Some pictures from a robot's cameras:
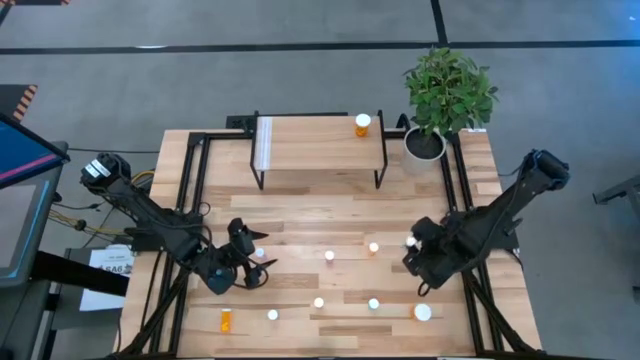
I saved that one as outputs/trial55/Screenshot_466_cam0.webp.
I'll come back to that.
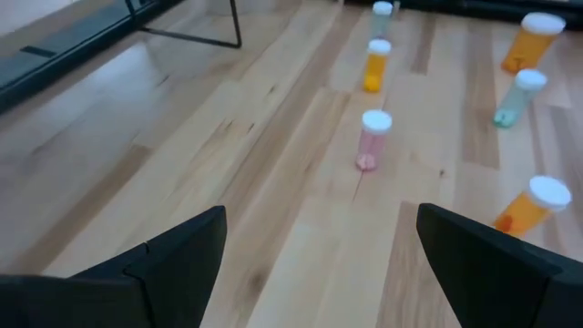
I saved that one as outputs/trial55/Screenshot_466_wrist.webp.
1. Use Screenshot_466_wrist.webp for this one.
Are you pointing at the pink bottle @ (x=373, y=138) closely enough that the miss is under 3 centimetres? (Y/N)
N.
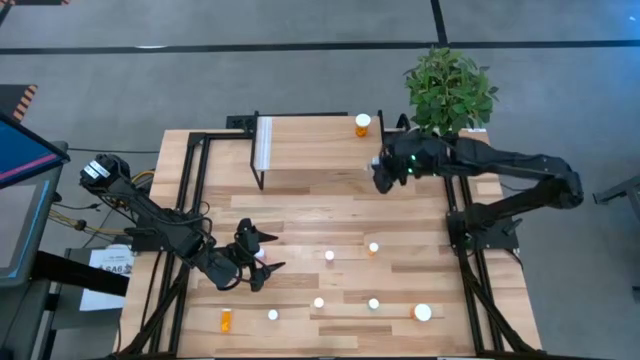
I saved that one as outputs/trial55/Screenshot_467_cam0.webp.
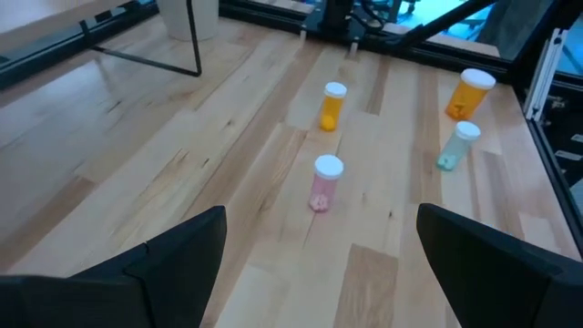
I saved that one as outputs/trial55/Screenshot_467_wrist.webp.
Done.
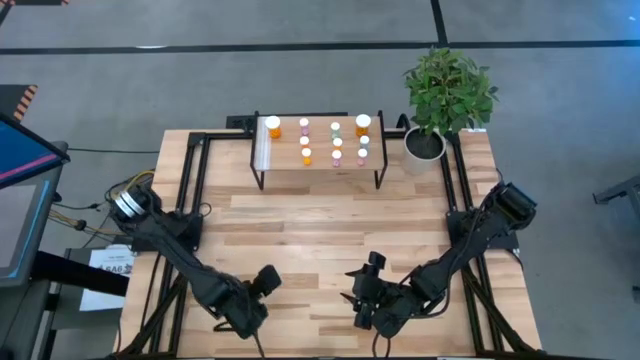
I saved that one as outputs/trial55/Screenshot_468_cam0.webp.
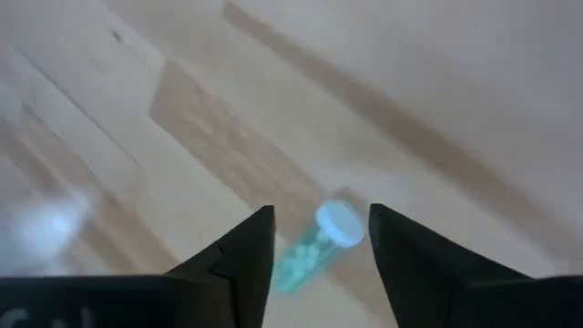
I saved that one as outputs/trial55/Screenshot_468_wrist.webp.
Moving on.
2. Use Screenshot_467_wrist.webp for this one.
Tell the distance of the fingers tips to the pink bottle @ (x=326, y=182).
16.5 centimetres.
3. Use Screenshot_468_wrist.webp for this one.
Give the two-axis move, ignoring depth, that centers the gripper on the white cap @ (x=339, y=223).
Right 1.3 centimetres; down 2.3 centimetres.
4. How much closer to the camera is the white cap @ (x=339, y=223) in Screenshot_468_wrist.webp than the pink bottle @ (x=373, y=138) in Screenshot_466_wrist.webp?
11.7 centimetres.
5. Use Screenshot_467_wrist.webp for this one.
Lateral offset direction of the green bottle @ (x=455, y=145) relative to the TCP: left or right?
Right.
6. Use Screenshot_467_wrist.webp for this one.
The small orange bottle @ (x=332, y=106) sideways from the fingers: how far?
Right 3.8 centimetres.
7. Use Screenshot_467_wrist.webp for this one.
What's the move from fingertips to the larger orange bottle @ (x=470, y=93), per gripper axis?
Right 24.4 centimetres; up 1.1 centimetres; forward 34.0 centimetres.
